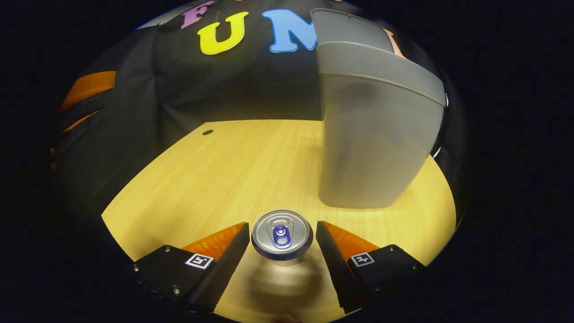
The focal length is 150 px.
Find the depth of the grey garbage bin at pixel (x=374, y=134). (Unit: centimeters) approximately 14.1 cm
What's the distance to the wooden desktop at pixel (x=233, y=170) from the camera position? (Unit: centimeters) approximately 34.5 cm
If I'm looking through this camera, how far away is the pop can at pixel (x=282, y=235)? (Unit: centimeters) approximately 12.0 cm
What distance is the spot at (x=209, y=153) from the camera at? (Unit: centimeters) approximately 41.1 cm
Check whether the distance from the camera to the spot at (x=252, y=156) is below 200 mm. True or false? false
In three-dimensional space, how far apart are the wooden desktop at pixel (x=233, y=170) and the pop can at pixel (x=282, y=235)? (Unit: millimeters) approximately 265 mm
